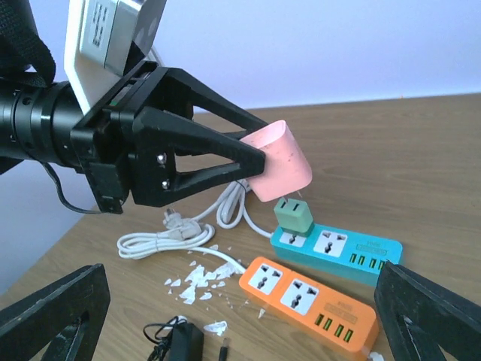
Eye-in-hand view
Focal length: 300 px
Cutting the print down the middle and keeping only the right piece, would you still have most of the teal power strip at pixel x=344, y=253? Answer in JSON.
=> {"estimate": "yes"}
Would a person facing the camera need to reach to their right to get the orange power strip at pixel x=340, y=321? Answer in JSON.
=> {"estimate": "no"}
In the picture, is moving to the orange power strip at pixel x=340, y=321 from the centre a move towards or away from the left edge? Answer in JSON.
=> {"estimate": "away from"}
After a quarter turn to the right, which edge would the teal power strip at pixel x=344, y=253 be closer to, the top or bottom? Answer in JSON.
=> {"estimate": "bottom"}
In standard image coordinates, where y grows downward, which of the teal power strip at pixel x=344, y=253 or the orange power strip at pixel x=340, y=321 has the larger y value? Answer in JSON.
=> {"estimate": "the orange power strip"}
